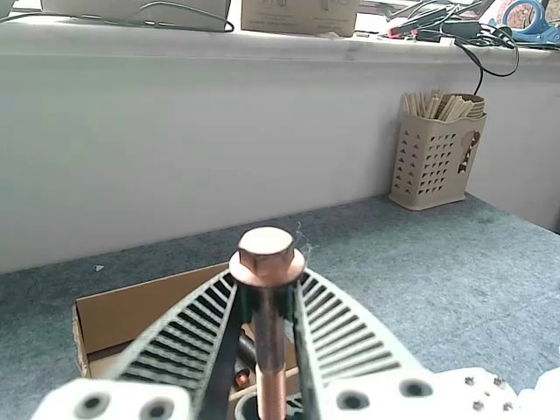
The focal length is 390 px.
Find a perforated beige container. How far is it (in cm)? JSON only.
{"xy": [436, 150], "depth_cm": 65.1}
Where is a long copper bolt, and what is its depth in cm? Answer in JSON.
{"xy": [267, 262], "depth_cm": 11.5}
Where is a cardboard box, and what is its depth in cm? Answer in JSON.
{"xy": [286, 17], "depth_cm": 53.8}
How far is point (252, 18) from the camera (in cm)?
51.9
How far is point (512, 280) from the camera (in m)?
0.513
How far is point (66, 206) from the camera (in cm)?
46.4
